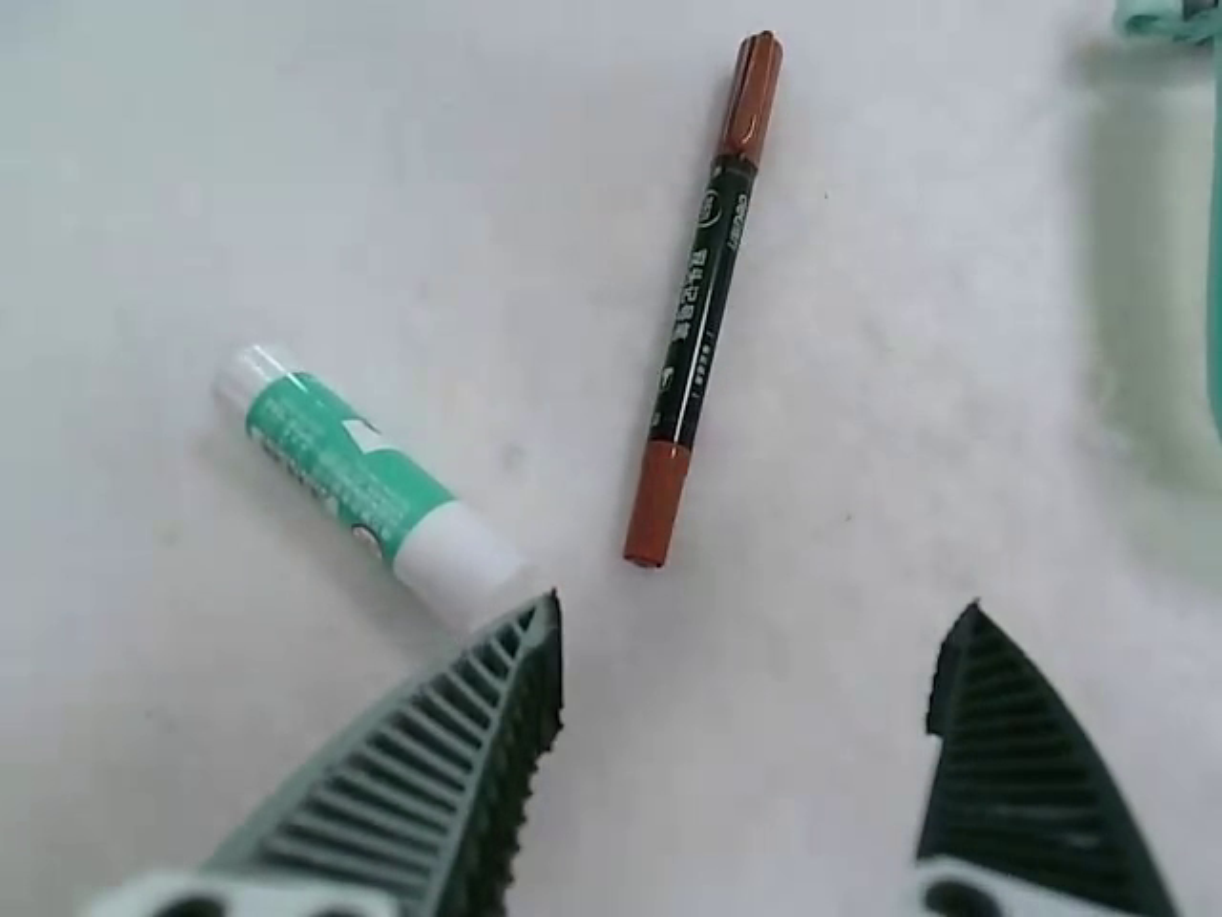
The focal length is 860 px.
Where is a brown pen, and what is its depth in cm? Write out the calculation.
Pixel: (701, 308)
Endpoints: (680, 293), (726, 303)
Apparent size = sqrt((726 - 680)^2 + (303 - 293)^2) = 47 px
Actual size ≈ 1.0 cm
Depth = focal length * actual size / apparent size = 860 * 1.0 / 47 = 18.3 cm
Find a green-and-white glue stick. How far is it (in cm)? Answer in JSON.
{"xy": [363, 495], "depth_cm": 16.8}
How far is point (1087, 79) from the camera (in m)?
0.21
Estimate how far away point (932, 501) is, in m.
0.17
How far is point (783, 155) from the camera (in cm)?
21.0
